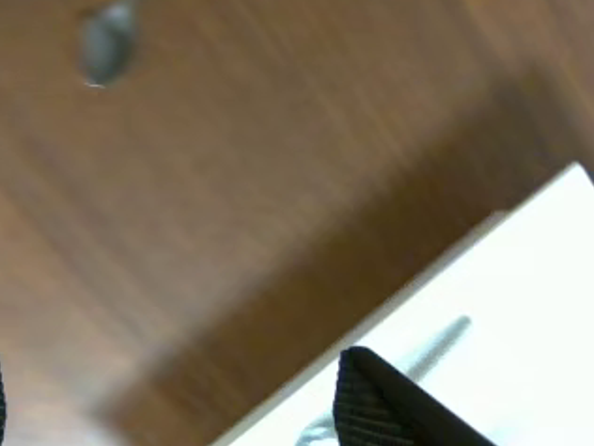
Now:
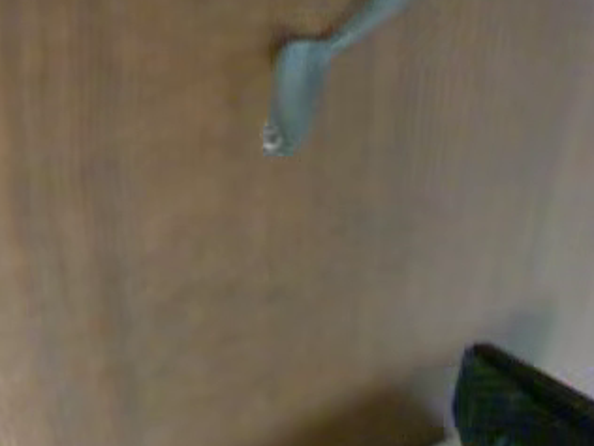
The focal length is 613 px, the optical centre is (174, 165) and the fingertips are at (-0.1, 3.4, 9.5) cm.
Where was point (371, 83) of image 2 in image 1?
[172, 4]
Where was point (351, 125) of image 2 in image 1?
[177, 36]
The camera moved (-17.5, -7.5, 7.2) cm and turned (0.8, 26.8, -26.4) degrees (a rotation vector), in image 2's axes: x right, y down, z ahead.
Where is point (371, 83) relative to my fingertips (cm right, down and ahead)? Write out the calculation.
Same point in image 1: (172, 4)
Lens distortion: small
With the camera's turn undone = (172, 4) rotated by (-0.8, -26.8, 26.4) degrees = (-44, -53)
Parallax in x = -44 - 371 = -415 px
Pixels from centre = -44 - 174 = -218 px
Depth = (focal length * move right - pixels from centre * move ahead) / parallax = (613 * (-17.5) - (-218) * 7.2) / (-415) = (-10727.5 - (-1569.6)) / (-415) = -9157.9 / (-415) = 22.1 cm
Right of the camera = (x - centre x) * depth / focal length = (371 - 174) * 22.1 / 613 = 7.1 cm
Down from the camera = (y - centre y) * depth / focal length = (83 - 165) * 22.1 / 613 = -3.0 cm
From the fingertips = (right, down, depth) - fingertips = (7.1, -3.0, 22.1) - (-0.1, 3.4, 9.5) = (7.2, -6.4, 12.6) cm
Between the fingers? no
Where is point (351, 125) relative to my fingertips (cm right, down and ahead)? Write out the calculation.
Same point in image 1: (177, 36)
Lens distortion: small
With the camera's turn undone = (177, 36) rotated by (-0.8, -26.8, 26.4) degrees = (-55, -20)
Parallax in x = -55 - 351 = -406 px
Pixels from centre = -55 - 174 = -229 px
Depth = (focal length * move right - pixels from centre * move ahead) / parallax = (613 * (-17.5) - (-229) * 7.2) / (-406) = (-10727.5 - (-1648.8)) / (-406) = -9078.7 / (-406) = 22.4 cm
Right of the camera = (x - centre x) * depth / focal length = (351 - 174) * 22.4 / 613 = 6.5 cm
Down from the camera = (y - centre y) * depth / focal length = (125 - 165) * 22.4 / 613 = -1.5 cm
From the fingertips = (right, down, depth) - fingertips = (6.5, -1.5, 22.4) - (-0.1, 3.4, 9.5) = (6.6, -4.9, 12.9) cm
Between the fingers? no
